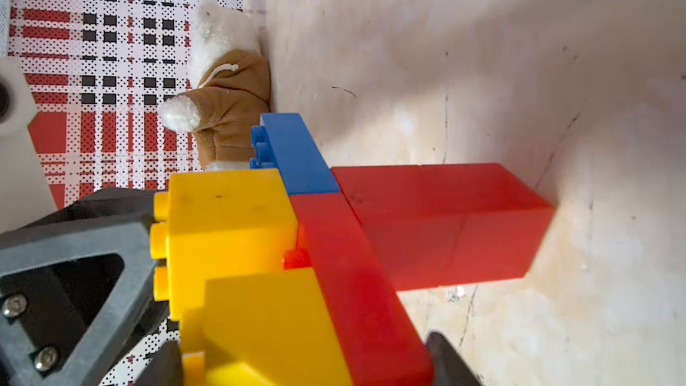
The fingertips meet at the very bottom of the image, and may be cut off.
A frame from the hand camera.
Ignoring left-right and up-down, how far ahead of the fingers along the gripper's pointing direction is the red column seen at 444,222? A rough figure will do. Approximately 5 centimetres.
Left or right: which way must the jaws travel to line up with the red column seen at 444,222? Right for the red column seen at 444,222.
